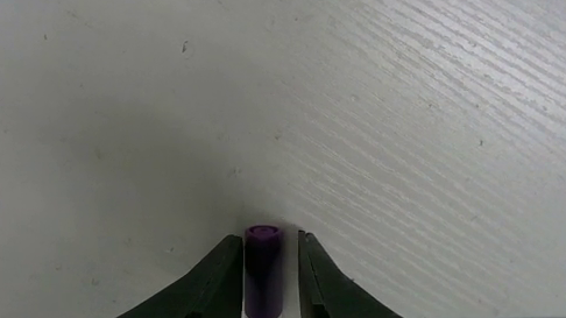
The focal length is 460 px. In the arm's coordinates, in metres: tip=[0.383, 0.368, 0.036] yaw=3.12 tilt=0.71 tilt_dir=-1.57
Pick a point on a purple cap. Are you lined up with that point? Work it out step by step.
Purple cap: at (264, 239)
Going straight down, the gripper lands at: (270, 243)
Offset right in the picture ≈ -0.001 m
Offset up in the picture ≈ 0.003 m
Picture right, in the arm's axes = (cos(yaw), sin(yaw)) = (cos(3.12), sin(3.12)) = (-1.000, 0.022)
Picture up, in the arm's axes = (-sin(yaw), cos(yaw)) = (-0.022, -1.000)
Move = offset right × picture right + offset up × picture up = -0.001 × (-1.000, 0.022) + 0.003 × (-0.022, -1.000) = (0.001, -0.003) m
Goal = tip + move = (0.383, 0.368) + (0.001, -0.003) = (0.384, 0.365) m
Distance to move = √(0.001² + (-0.003)²) = 0.003 m
Lined up (within 0.02 m)? 0.003 < 0.02, so yes
